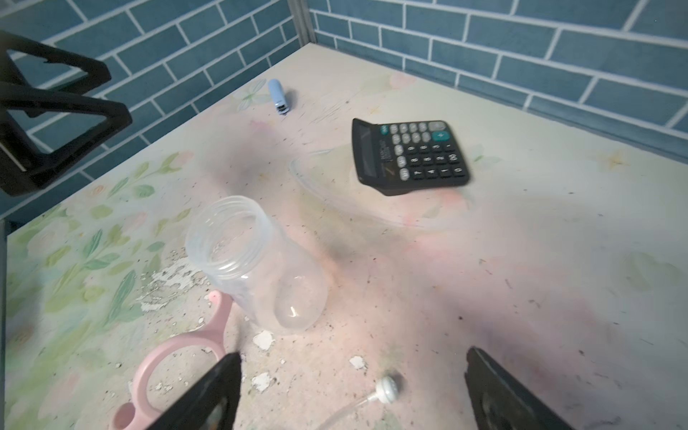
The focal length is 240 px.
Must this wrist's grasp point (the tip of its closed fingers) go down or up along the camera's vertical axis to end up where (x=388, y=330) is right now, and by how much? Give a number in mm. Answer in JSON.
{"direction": "down", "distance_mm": 48}

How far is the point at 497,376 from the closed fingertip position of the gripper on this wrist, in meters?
0.051

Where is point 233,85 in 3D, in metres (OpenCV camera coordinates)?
(-0.277, -0.311, 0.587)

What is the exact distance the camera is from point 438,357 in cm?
21.9

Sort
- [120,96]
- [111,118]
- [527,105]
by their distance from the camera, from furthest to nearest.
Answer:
1. [120,96]
2. [527,105]
3. [111,118]

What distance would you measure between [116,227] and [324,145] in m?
0.346

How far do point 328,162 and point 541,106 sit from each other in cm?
34.5

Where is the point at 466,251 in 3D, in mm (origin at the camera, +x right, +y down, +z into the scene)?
(131, 29, 268)

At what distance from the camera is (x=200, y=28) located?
49.5cm

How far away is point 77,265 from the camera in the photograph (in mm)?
347

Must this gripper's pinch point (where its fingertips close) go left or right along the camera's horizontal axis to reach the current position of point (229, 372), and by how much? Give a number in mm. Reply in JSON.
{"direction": "left", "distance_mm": 42}

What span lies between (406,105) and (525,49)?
177 mm

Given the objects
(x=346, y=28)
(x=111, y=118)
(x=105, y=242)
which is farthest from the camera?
(x=346, y=28)

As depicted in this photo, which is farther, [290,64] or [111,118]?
[290,64]

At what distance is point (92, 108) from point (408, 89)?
0.432m

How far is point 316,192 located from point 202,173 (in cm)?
21.6

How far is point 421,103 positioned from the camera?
1.373ft

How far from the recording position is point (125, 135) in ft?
1.619

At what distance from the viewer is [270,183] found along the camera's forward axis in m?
0.371

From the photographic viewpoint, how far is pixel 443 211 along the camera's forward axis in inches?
11.75

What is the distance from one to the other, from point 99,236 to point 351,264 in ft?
1.308

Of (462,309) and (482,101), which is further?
(482,101)

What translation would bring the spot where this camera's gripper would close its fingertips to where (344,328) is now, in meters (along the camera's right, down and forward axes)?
(-0.003, 0.049, 0.150)

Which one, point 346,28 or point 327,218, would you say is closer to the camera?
point 327,218

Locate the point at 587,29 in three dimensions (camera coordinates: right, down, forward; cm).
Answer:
(29.7, -22.4, 29.9)

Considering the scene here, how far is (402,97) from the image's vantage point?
1.430 feet

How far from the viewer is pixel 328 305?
0.852 feet
